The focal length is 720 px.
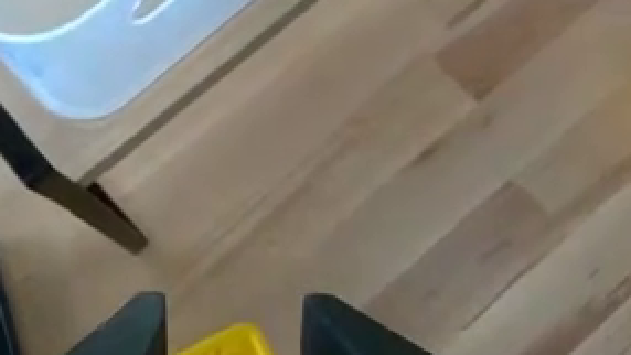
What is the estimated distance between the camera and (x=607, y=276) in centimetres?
42.4

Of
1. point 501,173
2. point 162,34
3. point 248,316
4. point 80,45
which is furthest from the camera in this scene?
point 501,173

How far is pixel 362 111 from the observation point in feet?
1.44

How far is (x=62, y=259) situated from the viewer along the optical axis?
39.5 cm

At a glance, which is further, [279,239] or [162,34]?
[279,239]

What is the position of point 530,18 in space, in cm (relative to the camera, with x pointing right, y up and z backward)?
(12.7, 9.6, -46.9)

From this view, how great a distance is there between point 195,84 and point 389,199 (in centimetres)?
18.0

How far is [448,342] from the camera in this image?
40.4cm

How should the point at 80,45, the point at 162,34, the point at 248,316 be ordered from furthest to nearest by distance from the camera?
the point at 248,316 → the point at 162,34 → the point at 80,45

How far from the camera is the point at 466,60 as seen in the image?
0.46 m

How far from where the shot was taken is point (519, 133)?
445 millimetres

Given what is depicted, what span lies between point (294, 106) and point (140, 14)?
0.651ft

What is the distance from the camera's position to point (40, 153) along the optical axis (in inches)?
10.21

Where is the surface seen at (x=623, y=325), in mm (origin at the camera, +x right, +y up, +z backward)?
(162, -80, -417)

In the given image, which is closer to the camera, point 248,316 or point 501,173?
point 248,316

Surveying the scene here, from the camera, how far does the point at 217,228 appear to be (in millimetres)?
410

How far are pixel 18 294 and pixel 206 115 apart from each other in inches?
6.02

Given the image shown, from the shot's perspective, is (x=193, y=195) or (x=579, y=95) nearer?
(x=193, y=195)

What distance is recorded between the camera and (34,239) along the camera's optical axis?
396mm

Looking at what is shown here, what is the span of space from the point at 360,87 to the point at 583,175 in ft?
0.44

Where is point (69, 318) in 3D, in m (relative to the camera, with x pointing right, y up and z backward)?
(-0.139, -0.080, -0.385)

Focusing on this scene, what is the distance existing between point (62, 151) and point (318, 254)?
187mm

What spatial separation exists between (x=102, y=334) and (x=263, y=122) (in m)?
0.35
